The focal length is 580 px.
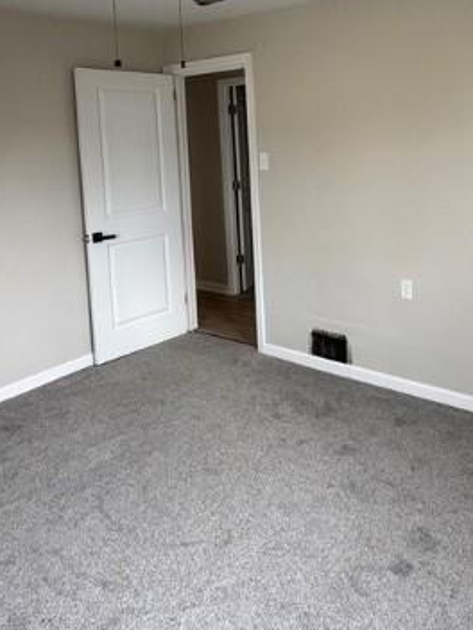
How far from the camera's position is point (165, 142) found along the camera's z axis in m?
4.33

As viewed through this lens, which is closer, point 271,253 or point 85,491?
point 85,491

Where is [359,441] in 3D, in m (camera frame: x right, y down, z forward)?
(0.64, 0.60, 3.10)

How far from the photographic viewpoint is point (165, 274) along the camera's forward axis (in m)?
4.59

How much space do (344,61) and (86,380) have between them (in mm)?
2627

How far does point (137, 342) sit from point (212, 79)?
2615mm

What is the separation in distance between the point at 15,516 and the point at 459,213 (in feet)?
8.19

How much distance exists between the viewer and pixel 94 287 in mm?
4180

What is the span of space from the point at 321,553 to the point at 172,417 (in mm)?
1340

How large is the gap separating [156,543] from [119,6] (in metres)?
2.85

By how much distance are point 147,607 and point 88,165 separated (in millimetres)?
2681

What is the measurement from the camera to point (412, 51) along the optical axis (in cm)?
288

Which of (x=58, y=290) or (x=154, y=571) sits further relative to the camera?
(x=58, y=290)

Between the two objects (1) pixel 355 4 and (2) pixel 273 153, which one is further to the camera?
(2) pixel 273 153

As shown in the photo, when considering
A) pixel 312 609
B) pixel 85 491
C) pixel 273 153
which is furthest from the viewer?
pixel 273 153

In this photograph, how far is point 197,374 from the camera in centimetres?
405

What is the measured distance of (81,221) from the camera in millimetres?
4084

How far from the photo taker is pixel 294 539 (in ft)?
8.15

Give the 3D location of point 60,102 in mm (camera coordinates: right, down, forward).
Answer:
(-1151, -1413, 3756)

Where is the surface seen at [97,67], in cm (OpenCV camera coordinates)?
(-96, -173, 387)

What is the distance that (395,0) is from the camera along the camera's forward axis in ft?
9.38

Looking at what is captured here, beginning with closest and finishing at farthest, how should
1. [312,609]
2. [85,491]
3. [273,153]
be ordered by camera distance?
[312,609] → [85,491] → [273,153]

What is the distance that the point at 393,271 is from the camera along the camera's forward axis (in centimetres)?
338
